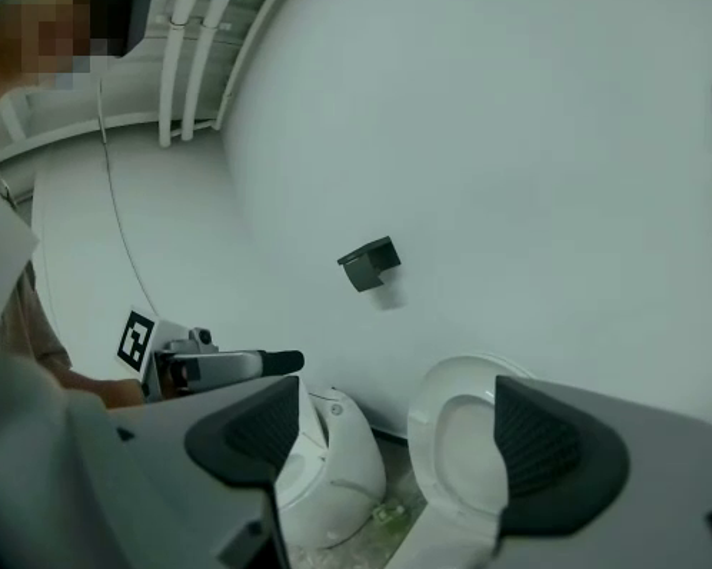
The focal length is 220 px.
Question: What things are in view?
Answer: toilet, wall-mounted holder, pipes, gripper jaws, square marker

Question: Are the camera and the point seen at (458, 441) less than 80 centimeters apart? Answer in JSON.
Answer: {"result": true}

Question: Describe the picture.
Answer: A gripper's two jaws point into a pale-walled restroom with white toilet fixtures, a dark holder on the wall, and another gripper held at the left.

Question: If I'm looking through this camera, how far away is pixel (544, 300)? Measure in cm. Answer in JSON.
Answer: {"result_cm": 39.9}

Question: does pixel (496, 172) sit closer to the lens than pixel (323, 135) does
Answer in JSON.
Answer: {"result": true}

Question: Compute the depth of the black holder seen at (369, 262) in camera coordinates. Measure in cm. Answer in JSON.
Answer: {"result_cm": 62.8}

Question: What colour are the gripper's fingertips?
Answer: black

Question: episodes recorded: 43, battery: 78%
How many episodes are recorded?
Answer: 43 episodes

